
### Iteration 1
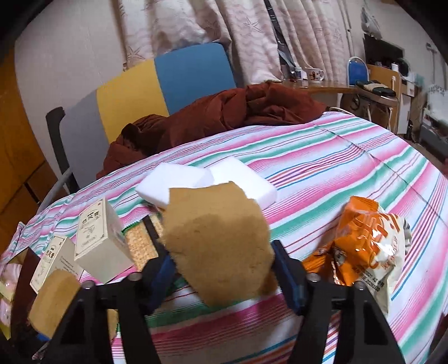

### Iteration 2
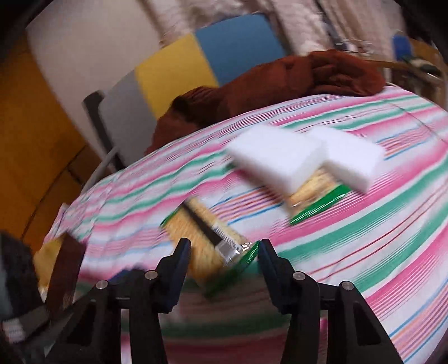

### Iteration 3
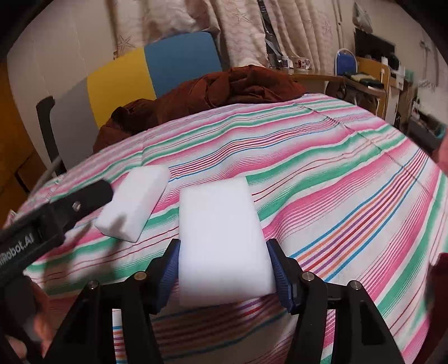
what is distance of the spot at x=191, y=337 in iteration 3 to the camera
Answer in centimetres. Roughly 8.4 centimetres.
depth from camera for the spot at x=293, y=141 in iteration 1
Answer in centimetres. Roughly 28.1 centimetres.
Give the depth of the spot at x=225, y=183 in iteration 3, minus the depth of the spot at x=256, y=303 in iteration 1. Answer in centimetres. 4.9 centimetres.
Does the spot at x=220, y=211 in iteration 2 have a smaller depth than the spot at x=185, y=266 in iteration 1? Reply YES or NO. NO.
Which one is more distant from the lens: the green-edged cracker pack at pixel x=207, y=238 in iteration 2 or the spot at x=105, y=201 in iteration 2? The spot at x=105, y=201 in iteration 2.
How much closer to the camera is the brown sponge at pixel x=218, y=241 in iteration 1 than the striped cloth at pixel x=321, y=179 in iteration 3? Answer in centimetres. 7.0 centimetres.
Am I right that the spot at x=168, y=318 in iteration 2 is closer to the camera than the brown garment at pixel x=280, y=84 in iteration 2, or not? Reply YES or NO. YES.
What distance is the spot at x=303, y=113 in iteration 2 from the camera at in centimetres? Roughly 24.2 centimetres.
